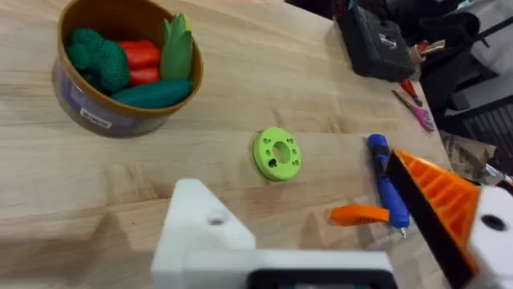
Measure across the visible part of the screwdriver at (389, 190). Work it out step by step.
Real size: about 23.3 cm
Edges: (372, 134), (403, 237)
Apparent size = sqrt((403 - 372)^2 + (237 - 134)^2) = 108 px
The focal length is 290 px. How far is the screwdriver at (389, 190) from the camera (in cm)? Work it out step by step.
Depth = focal length * real size / apparent size = 290 * 23.3 / 108 = 62.6 cm
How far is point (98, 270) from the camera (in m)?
0.297
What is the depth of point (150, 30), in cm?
35.0
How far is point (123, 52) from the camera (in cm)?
30.0
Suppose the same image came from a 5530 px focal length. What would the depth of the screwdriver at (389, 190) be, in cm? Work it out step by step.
Depth = focal length * real size / apparent size = 5530 * 23.3 / 108 = 1193.0 cm
